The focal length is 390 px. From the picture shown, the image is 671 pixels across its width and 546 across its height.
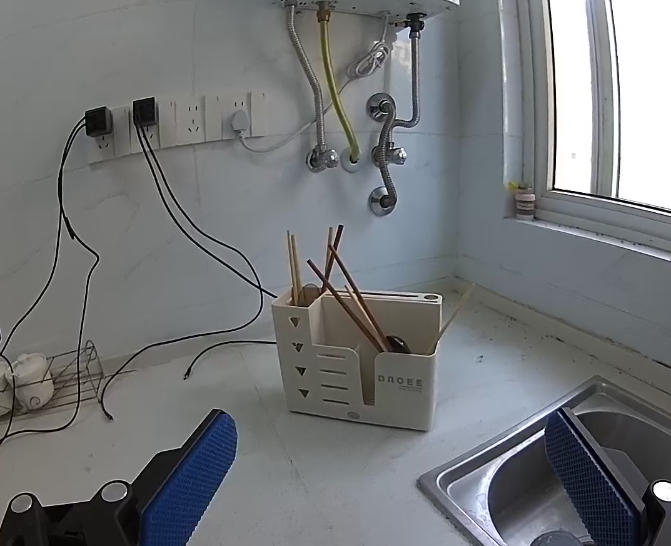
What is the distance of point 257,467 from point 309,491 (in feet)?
0.262

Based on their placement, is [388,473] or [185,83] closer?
[388,473]

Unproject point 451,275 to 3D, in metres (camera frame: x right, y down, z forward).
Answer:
(0.298, 0.005, 0.964)

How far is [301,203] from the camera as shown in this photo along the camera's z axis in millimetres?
761

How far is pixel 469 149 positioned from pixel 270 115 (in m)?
0.465

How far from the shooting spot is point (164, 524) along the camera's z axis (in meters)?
0.067

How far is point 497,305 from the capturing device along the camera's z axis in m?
0.831

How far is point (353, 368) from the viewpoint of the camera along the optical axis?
1.547 feet

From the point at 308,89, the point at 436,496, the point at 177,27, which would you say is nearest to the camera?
the point at 436,496

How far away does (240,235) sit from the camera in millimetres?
731

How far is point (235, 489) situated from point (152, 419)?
0.735 ft

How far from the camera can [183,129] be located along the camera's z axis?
627 mm

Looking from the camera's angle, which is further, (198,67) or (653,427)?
(198,67)

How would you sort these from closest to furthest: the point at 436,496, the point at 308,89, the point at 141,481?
1. the point at 141,481
2. the point at 436,496
3. the point at 308,89

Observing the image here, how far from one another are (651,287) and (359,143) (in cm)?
62.5

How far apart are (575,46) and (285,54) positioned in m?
0.606

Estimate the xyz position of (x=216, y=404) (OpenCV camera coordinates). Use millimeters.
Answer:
(-195, 203, 571)

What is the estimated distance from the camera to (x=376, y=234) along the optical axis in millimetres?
846

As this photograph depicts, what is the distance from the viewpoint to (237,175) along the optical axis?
2.288ft

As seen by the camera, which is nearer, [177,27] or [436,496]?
[436,496]

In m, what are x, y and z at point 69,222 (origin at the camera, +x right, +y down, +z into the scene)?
(-0.496, -0.103, 0.585)

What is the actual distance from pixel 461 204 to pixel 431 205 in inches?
3.31

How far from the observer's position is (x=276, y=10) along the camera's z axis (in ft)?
2.055
